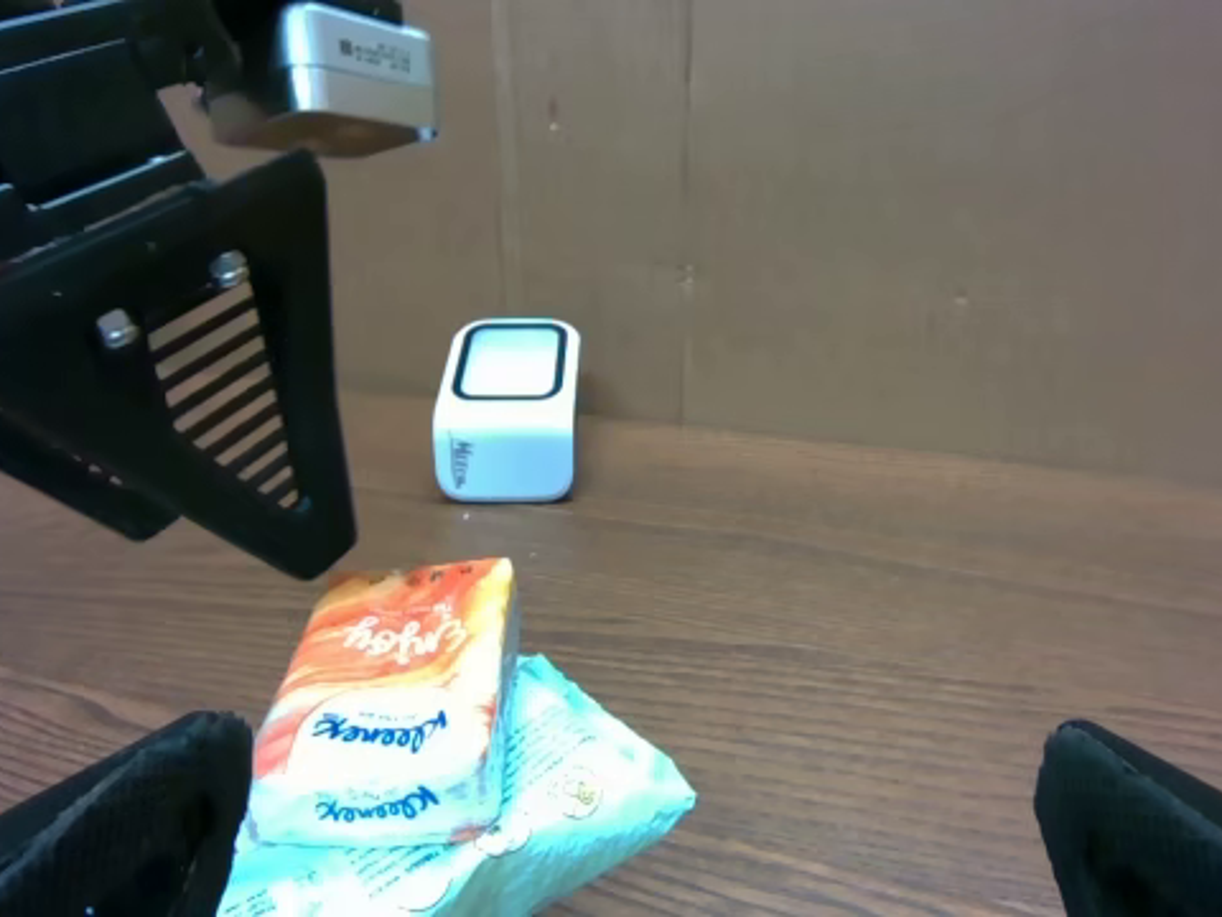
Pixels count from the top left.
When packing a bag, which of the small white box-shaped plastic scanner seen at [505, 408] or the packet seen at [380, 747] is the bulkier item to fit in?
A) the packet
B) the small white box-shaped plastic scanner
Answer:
B)
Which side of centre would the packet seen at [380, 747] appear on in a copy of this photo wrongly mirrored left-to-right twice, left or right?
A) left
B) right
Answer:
A)
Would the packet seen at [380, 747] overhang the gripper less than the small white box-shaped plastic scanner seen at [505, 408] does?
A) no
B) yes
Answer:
B)
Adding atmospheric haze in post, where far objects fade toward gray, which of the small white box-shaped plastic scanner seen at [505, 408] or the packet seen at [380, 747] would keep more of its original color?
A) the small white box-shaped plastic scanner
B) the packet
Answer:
B)
